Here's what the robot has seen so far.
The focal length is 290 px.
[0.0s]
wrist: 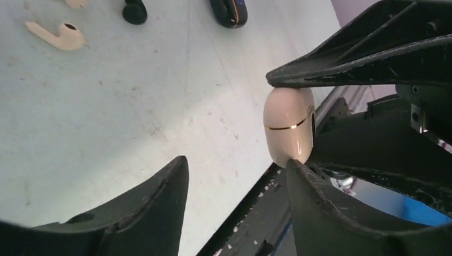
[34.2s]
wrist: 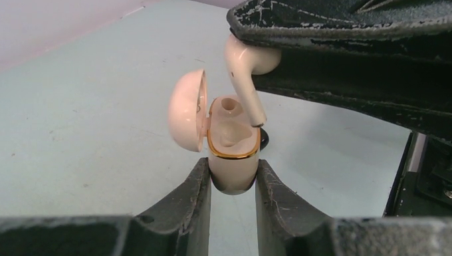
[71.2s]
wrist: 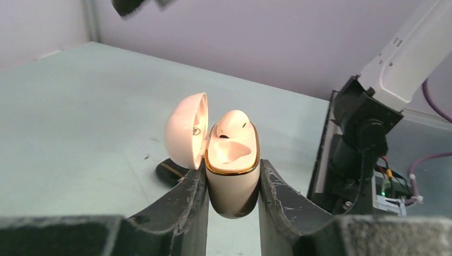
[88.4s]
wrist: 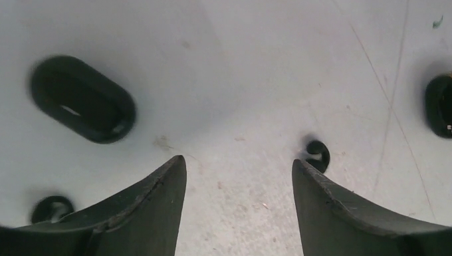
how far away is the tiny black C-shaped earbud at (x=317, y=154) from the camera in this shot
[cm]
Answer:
Roughly 22 cm.
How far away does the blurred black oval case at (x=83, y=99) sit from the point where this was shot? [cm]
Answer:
Roughly 18 cm.
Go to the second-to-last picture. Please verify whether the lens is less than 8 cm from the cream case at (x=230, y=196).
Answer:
No.
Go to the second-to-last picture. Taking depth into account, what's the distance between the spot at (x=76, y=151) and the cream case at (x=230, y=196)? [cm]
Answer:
Roughly 42 cm.
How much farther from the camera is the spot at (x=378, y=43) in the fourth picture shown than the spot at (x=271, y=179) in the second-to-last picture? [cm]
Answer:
11 cm.
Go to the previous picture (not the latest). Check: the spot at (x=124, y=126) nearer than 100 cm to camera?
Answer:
Yes.
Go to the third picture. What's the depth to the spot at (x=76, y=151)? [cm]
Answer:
Roughly 46 cm.
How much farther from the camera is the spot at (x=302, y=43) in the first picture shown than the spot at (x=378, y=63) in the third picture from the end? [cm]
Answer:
39 cm.
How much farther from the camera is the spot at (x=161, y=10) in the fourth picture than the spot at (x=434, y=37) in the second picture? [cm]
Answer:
13 cm.
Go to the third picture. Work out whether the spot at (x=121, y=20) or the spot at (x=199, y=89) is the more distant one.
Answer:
The spot at (x=121, y=20).
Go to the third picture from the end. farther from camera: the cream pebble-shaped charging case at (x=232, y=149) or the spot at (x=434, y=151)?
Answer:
The spot at (x=434, y=151).
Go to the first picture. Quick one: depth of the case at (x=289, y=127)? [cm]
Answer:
Roughly 14 cm.
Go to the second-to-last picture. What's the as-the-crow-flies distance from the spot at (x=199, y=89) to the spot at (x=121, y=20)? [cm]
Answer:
Roughly 36 cm.
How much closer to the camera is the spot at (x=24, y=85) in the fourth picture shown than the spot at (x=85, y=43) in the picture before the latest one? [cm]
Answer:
65 cm.
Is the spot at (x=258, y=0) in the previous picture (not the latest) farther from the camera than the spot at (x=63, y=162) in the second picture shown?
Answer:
Yes.
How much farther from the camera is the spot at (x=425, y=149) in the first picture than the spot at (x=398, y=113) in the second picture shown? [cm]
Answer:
6 cm.
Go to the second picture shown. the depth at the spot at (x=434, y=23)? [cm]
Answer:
Roughly 7 cm.
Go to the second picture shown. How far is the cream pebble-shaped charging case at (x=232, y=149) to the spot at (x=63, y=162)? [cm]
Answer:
Roughly 36 cm.
